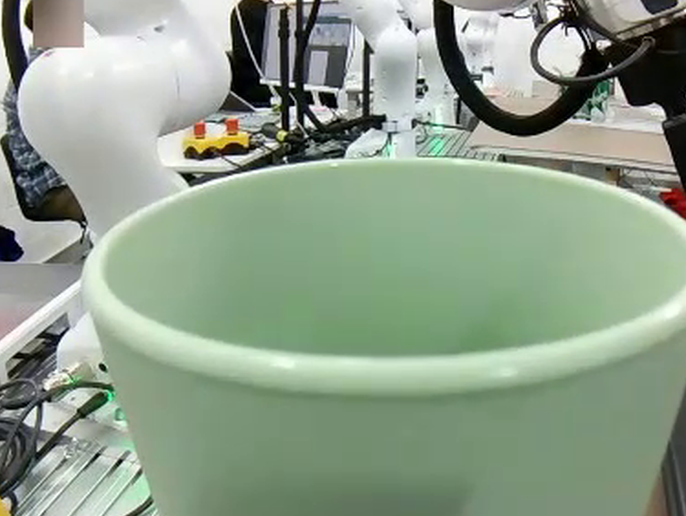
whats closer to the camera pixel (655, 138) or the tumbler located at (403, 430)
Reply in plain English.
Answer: Pretty sure it's the tumbler located at (403, 430).
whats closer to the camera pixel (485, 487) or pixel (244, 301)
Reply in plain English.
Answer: Pretty sure it's pixel (485, 487).
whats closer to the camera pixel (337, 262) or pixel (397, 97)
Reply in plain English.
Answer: Pretty sure it's pixel (337, 262).
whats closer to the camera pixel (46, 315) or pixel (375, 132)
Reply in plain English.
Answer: Pretty sure it's pixel (46, 315).
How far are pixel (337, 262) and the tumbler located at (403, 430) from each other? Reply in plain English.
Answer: approx 7.1 cm
